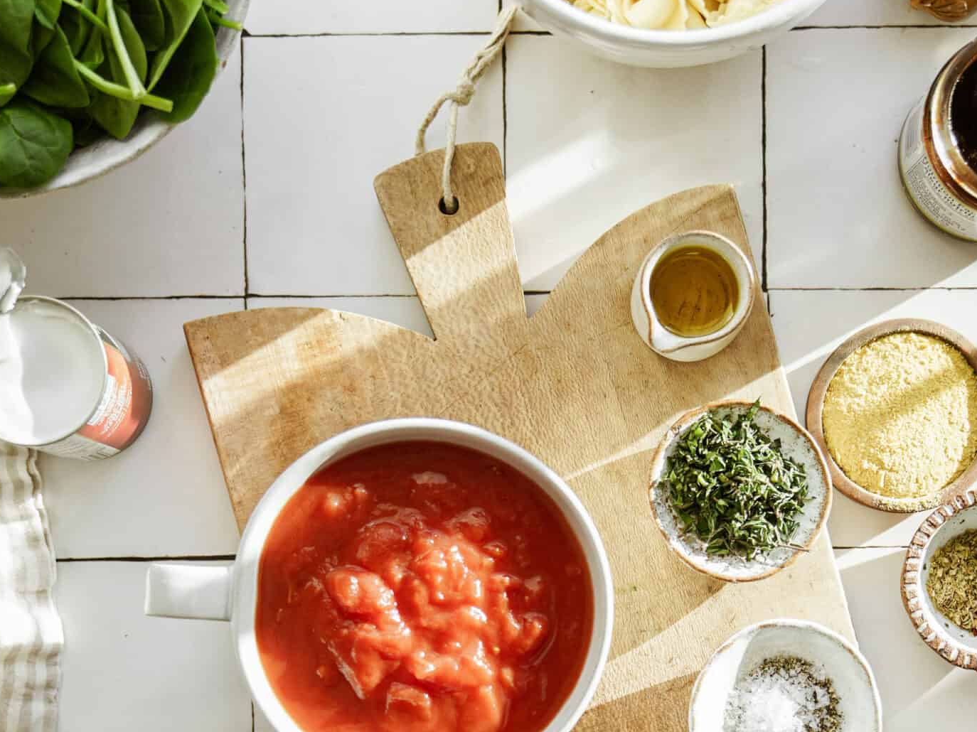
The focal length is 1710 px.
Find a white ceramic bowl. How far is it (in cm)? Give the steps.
Position in the image: (243, 603)
Opposite edges: (148, 573), (611, 635)
Span in pixels = sqrt((611 - 148)^2 + (635 - 573)^2) = 467 px
Actual span: about 16.2 cm
Depth = focal length * actual span / span in pixels = 1710 * 16.2 / 467 = 59.3 cm
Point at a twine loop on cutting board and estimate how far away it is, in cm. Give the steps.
Position in the image: (463, 101)
Opposite edges: (439, 206), (505, 6)
Span in pixels = sqrt((505 - 439)^2 + (206 - 6)^2) = 211 px
Actual span: about 8.4 cm
Depth = focal length * actual span / span in pixels = 1710 * 8.4 / 211 = 68.1 cm
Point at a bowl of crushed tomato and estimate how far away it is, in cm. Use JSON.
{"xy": [419, 610], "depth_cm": 58.2}
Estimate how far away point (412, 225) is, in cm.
69.0
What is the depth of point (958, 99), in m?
0.689
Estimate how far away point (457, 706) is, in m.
0.591
